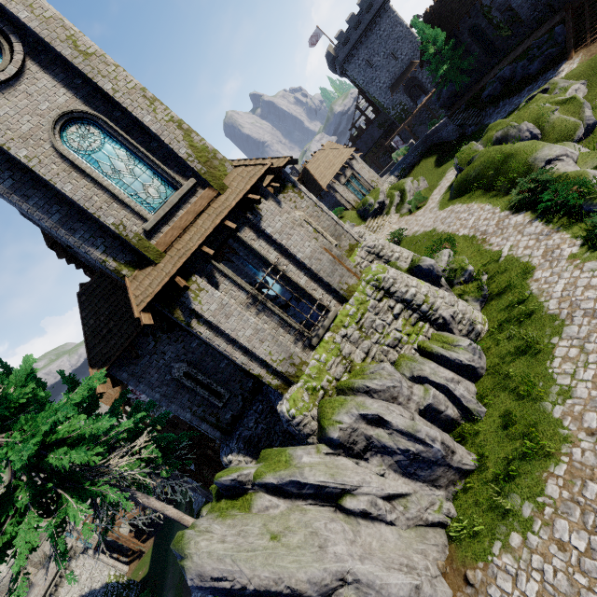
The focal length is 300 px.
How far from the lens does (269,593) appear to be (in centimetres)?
740

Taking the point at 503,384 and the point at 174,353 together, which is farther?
the point at 174,353

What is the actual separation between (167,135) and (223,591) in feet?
44.4

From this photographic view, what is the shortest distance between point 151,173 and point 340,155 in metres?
29.0

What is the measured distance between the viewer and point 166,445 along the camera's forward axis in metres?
13.0

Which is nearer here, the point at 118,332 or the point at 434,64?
the point at 118,332

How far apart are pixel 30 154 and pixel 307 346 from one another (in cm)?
1047

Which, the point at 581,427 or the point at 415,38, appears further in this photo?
the point at 415,38

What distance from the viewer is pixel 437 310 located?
39.4ft

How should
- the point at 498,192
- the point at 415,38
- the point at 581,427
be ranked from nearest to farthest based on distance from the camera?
1. the point at 581,427
2. the point at 498,192
3. the point at 415,38

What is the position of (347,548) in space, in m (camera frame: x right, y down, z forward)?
(1.32, 6.73, 8.02)

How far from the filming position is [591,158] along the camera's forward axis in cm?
1588

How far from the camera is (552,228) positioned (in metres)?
13.0

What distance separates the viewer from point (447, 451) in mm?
8820

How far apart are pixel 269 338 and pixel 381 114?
57.9 meters

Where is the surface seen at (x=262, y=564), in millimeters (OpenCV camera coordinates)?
(-897, 6650, 7453)

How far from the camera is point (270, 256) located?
11305 millimetres

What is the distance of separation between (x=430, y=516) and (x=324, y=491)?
3234 millimetres

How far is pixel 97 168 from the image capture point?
32.0ft

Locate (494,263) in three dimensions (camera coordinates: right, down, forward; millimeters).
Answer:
(9322, -1661, 14172)

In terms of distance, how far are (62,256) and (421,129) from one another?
56.8 m

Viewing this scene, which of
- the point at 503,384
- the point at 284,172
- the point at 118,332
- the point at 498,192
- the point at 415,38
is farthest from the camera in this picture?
the point at 415,38

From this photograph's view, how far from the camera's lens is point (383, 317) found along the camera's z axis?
11883 mm
